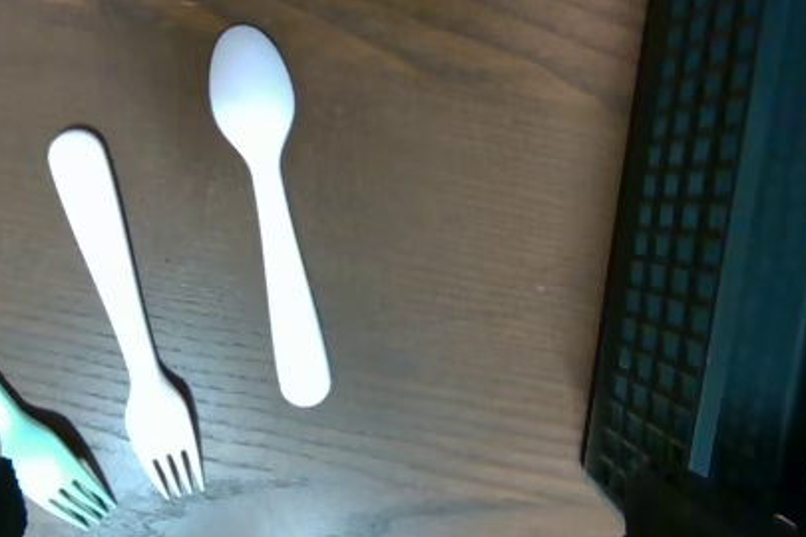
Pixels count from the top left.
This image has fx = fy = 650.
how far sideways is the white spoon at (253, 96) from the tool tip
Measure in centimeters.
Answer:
2.4 cm left
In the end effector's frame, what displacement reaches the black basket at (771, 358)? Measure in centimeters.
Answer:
21.5 cm right; 10.0 cm down; 18.1 cm forward
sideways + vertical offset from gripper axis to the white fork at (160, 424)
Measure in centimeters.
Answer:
6.5 cm left; 10.9 cm down
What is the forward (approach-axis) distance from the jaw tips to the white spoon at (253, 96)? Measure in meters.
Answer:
0.195 m
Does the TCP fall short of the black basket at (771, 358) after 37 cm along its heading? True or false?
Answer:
false
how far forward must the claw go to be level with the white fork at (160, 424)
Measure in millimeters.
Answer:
144 mm
